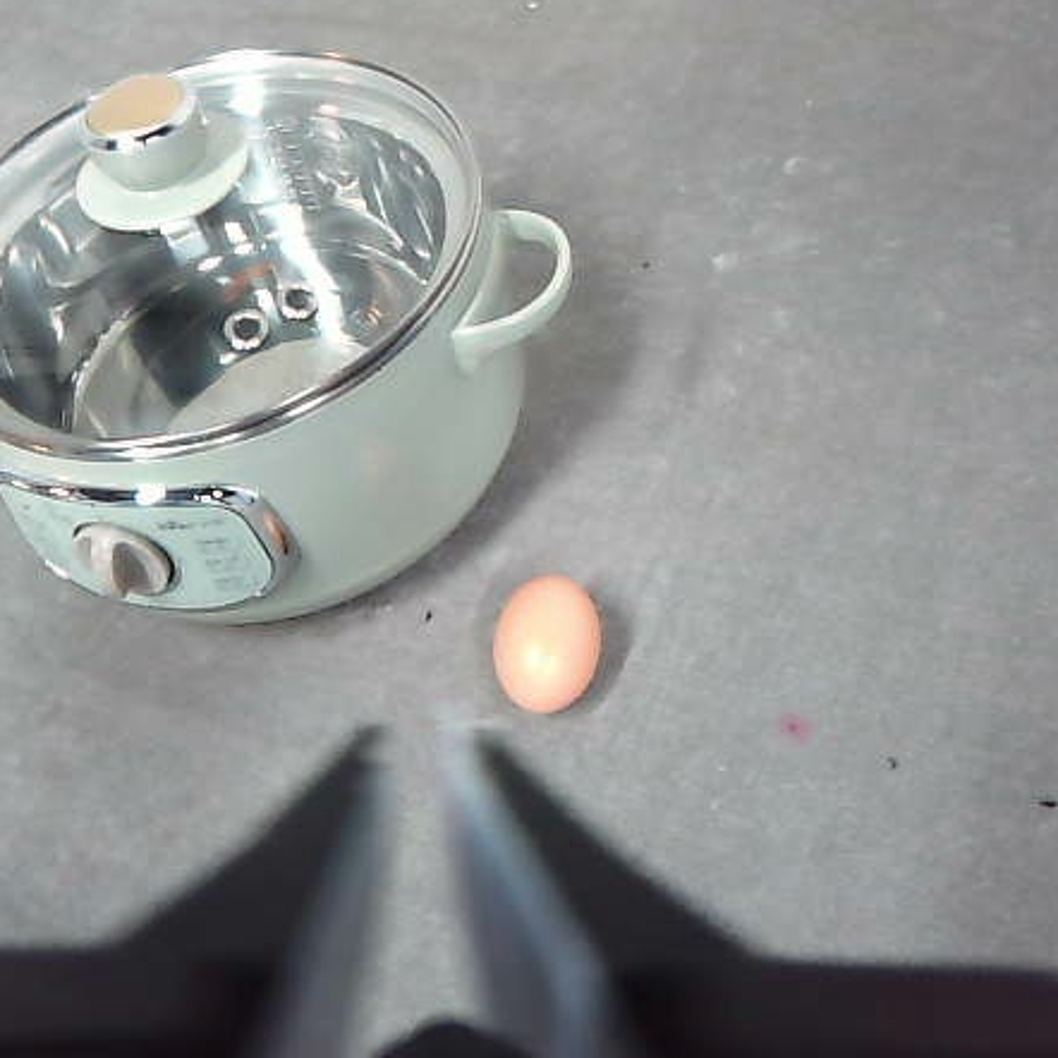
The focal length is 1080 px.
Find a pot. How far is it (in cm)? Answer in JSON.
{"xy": [216, 326], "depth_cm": 53.7}
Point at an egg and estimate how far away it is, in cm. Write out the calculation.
Pixel: (546, 647)
Opposite edges: (546, 575), (546, 712)
Span in the image = 712 - 575 = 137 px
Real span ≈ 5.5 cm
Distance from the camera = focal length * real span / span in the image = 1080 * 5.5 / 137 = 43.4 cm
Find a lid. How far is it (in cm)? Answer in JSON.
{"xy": [211, 242], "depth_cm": 51.4}
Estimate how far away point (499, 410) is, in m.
0.463
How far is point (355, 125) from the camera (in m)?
0.472
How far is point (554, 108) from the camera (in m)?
0.665
